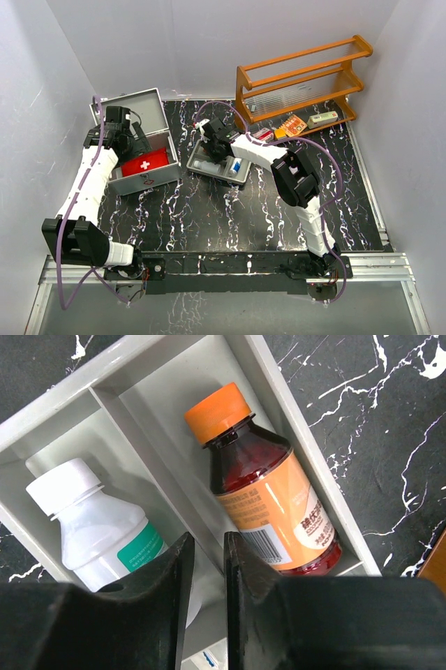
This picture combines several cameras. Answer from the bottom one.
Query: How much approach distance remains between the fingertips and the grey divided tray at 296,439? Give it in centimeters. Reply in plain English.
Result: In the pointing direction, the distance still to close between the jaws and the grey divided tray at 296,439 is 2.6 cm.
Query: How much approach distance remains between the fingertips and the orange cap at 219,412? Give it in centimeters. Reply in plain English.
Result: In the pointing direction, the distance still to close between the jaws and the orange cap at 219,412 is 2.1 cm.
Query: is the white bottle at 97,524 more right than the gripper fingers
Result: No
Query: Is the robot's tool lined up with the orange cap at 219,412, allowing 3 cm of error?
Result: No
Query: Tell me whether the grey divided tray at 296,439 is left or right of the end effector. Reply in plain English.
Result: The grey divided tray at 296,439 is positioned to the gripper's right.
